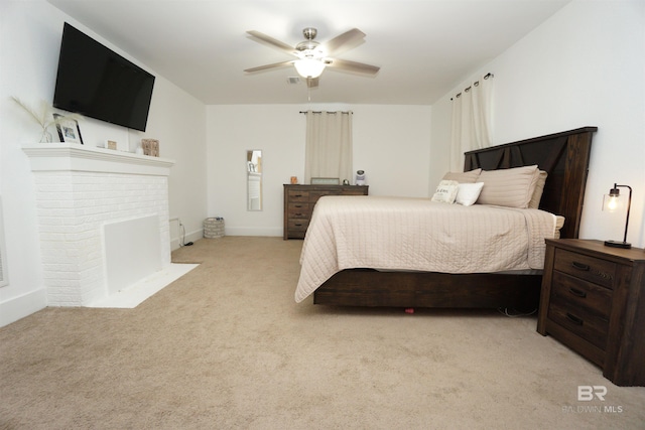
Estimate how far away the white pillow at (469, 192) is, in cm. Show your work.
Endpoints: (455, 202), (483, 182)
Real size ≈ 31.6 cm
Size in pixels = √((483 - 455)² + (202 - 182)²) = 34 px
Focal length ≈ 270 px
Depth = focal length · real size / size in pixels = 270 · 31.6 / 34 = 250.9 cm
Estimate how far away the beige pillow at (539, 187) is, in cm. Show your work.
Endpoints: (544, 170), (532, 208)
Real size ≈ 32.6 cm
Size in pixels = √((544 - 532)² + (208 - 170)²) = 40 px
Depth = focal length · real size / size in pixels = 270 · 32.6 / 40 = 220.1 cm
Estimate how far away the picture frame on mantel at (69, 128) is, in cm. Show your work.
Endpoints: (53, 113), (82, 144)
Real size ≈ 35.0 cm
Size in pixels = √((82 - 53)² + (144 - 113)²) = 42 px
Depth = focal length · real size / size in pixels = 270 · 35.0 / 42 = 225.0 cm
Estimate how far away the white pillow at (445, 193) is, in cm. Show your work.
Endpoints: (432, 195), (456, 195)
Real size ≈ 24.1 cm
Size in pixels = 456 - 432 = 24 px
Depth = focal length · real size / size in pixels = 270 · 24.1 / 24 = 271.1 cm
